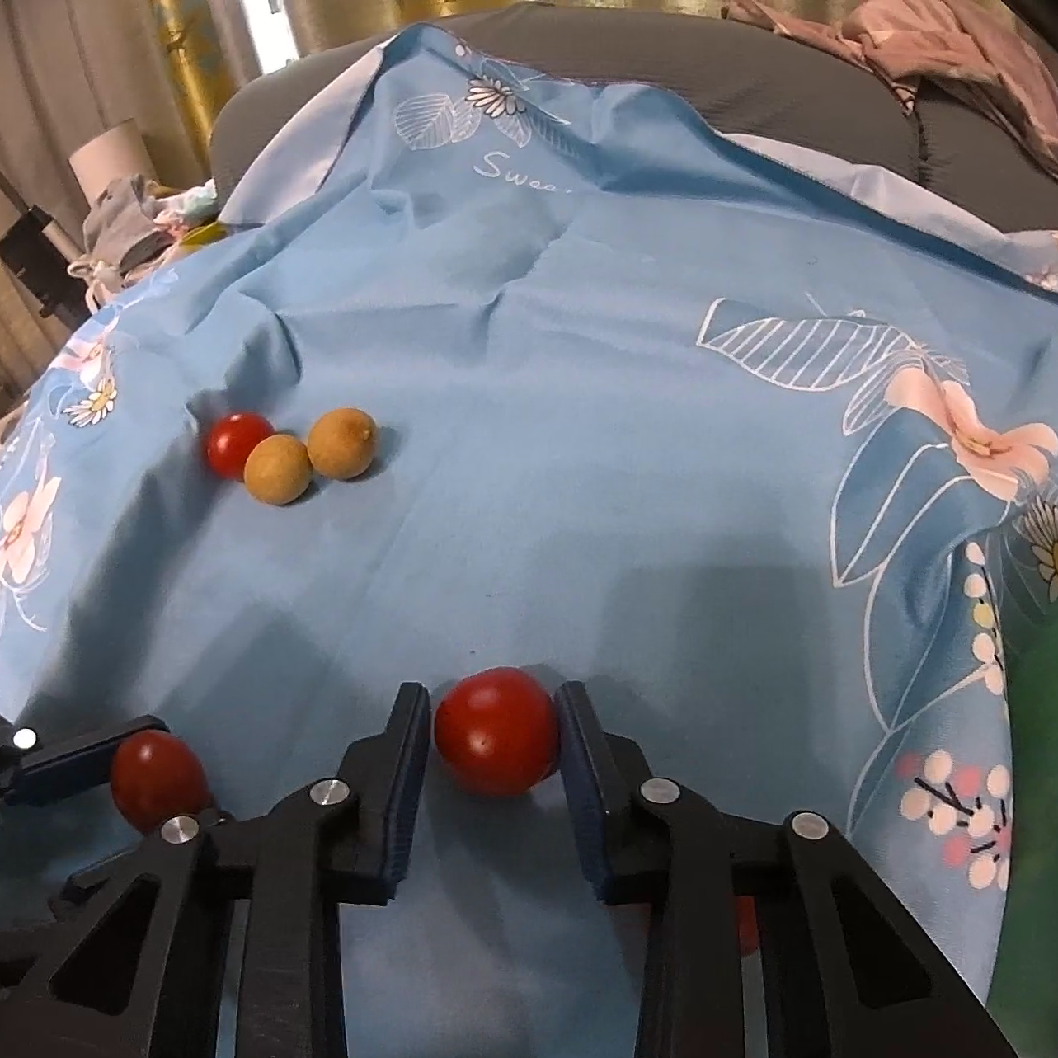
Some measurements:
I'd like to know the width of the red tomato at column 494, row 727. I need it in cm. 2.7 centimetres
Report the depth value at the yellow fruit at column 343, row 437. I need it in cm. 17.0 centimetres
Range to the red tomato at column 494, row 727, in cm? 10.5 centimetres
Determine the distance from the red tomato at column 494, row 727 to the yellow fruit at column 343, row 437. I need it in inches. 4.5 inches
